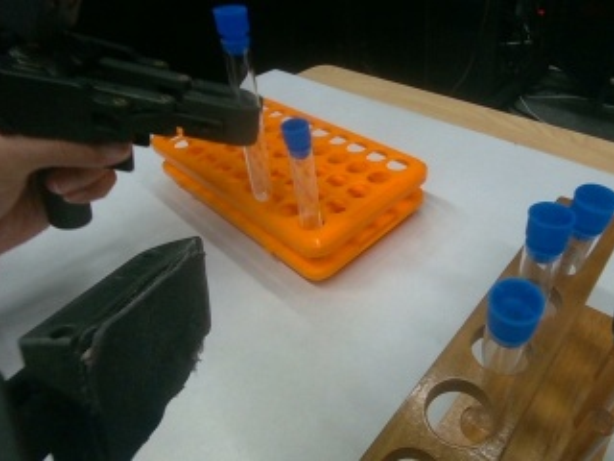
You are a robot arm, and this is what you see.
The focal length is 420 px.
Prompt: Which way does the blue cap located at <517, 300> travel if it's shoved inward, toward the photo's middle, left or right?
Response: left

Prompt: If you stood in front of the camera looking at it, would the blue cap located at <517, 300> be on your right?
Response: no

